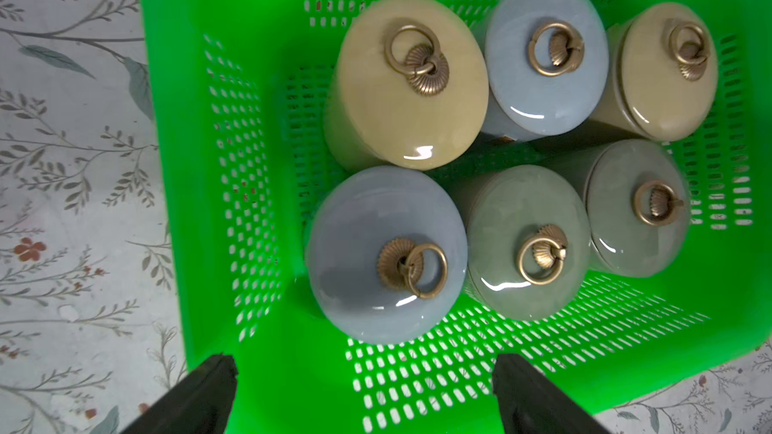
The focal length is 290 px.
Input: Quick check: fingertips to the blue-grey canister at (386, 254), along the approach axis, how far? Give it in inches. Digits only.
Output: 1.6
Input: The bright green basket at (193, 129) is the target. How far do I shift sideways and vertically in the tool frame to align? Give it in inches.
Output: left by 2.7; up by 2.4
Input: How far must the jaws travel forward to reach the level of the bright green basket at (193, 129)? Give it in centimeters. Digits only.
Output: 5.0
